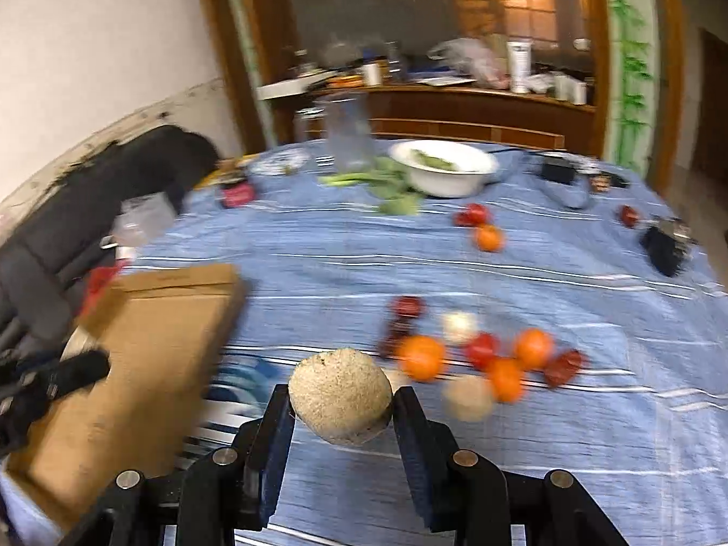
Would a robot that believes the lone tomato near <475, 214> is further right than the round tan chunk in this view be mistaken?
Answer:
No
If a person looks straight into the lens, is the lone tomato near <475, 214> on their left side relative to the round tan chunk?
Answer:
Yes
If the lone tomato near <475, 214> and the round tan chunk swapped places, would the lone tomato near <475, 214> end up closer to the camera than it is now?
Answer:
Yes
Turn the image upside down: which of the round tan chunk or the lone tomato near <475, 214> would now appear higher?
Answer:
The round tan chunk
After turning the picture upside down, would the lone tomato near <475, 214> end up nearer the top edge than the round tan chunk?
Answer:
No
